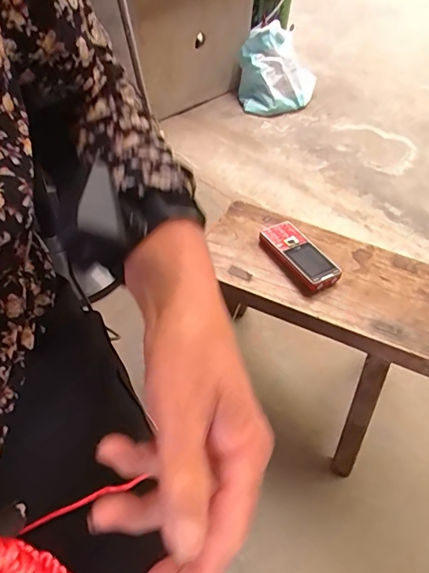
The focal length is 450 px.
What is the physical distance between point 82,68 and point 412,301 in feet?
1.661

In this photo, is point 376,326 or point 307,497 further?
point 307,497

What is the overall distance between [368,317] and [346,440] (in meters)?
0.231

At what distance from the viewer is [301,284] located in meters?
0.611

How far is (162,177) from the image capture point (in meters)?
0.291

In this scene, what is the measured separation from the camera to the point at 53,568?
211 millimetres

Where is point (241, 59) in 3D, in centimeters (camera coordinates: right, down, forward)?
(9.6, -80.9, 160.1)

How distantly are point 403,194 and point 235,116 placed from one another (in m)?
0.662

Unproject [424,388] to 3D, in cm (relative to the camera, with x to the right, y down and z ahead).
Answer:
(39.7, 19.2, 84.9)

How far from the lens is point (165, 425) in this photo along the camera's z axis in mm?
206

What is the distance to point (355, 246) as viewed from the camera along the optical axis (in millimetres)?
687

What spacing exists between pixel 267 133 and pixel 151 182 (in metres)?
1.395

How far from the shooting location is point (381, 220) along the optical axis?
130.0cm

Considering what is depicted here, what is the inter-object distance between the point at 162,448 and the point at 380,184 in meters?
1.361

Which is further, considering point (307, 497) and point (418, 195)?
point (418, 195)

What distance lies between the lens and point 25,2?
0.810 ft

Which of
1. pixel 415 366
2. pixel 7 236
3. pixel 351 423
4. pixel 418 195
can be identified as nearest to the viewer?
pixel 7 236

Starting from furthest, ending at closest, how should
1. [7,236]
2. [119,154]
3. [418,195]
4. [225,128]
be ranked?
1. [225,128]
2. [418,195]
3. [119,154]
4. [7,236]

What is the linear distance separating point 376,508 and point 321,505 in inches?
3.40

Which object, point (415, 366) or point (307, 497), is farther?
point (307, 497)

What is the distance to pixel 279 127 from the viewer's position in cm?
158.0

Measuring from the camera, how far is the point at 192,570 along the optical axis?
20.4 centimetres

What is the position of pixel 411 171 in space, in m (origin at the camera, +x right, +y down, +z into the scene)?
(0.666, -0.390, 1.520)
